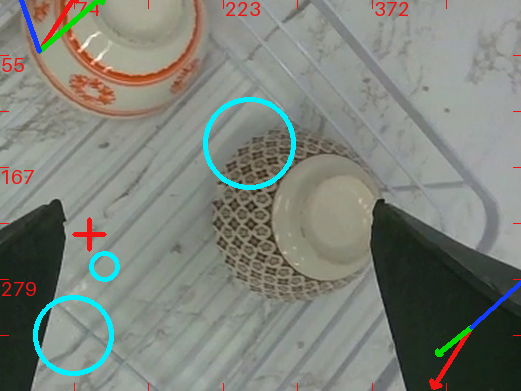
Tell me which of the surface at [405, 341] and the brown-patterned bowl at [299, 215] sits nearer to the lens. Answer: surface at [405, 341]
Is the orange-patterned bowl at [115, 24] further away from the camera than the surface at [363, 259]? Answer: no
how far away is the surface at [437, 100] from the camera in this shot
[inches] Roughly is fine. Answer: 18
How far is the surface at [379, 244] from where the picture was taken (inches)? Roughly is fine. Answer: 6
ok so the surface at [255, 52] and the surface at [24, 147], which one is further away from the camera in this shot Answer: surface at [255, 52]
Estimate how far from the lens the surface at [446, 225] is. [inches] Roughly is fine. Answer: 18
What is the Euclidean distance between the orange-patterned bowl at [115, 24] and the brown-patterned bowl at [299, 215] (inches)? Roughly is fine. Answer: 6
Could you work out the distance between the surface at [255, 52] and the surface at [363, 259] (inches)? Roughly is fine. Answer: 6
